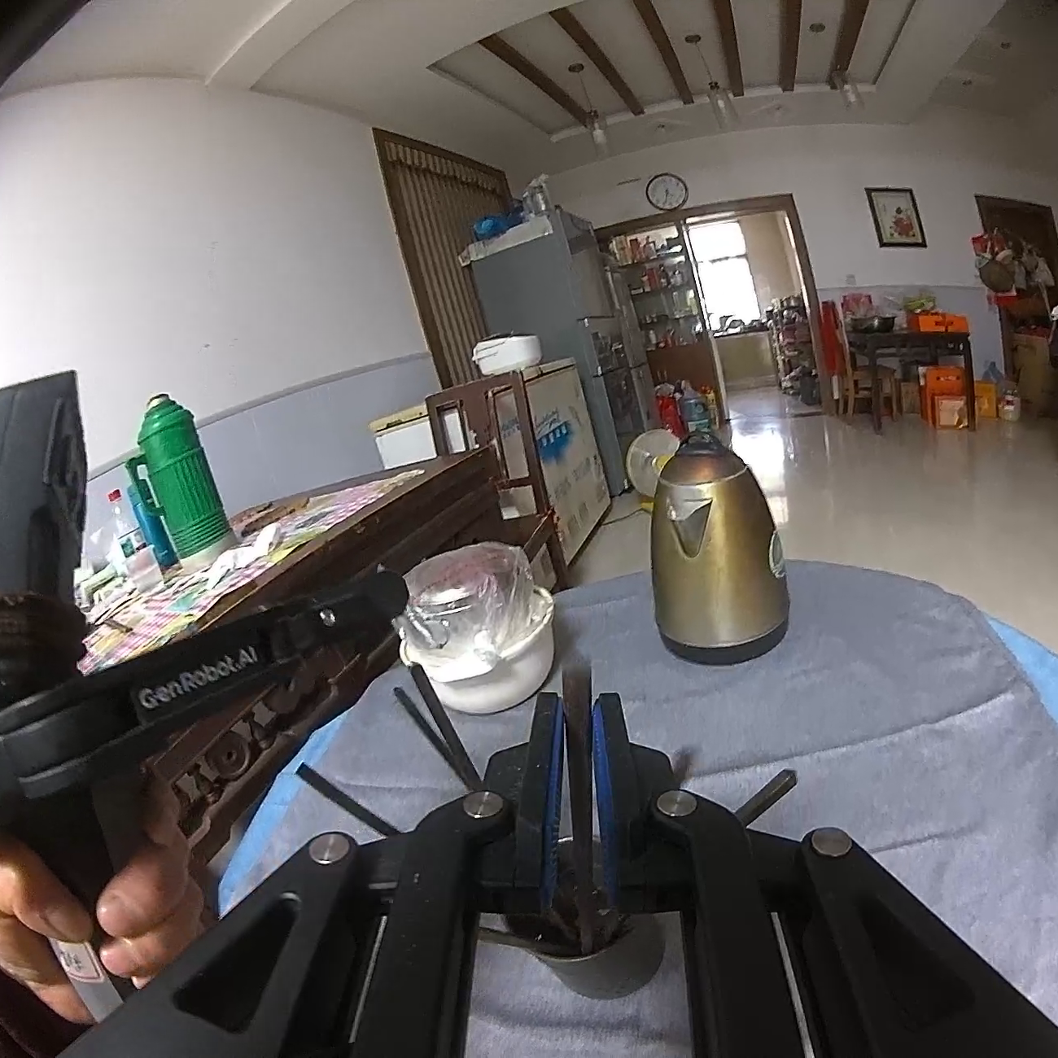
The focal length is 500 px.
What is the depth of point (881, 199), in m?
2.69
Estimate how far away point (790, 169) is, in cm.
286.7
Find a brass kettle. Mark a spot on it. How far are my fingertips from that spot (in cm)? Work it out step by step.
Where the fingertips would meet: at (575, 712), depth ≈ 12.9 cm
Brass kettle: at (714, 541), depth ≈ 46.7 cm
Forward = object depth − fingertip depth = 46.7 − 12.9 = 33.8 cm
Right of the fingertips ≈ 13.7 cm
Down from the fingertips ≈ -6.8 cm
Distance = √(forward² + right² + down²) = √(33.8² + 13.7² + (-6.8)²) = 37.1 cm
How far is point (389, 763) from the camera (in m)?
0.49
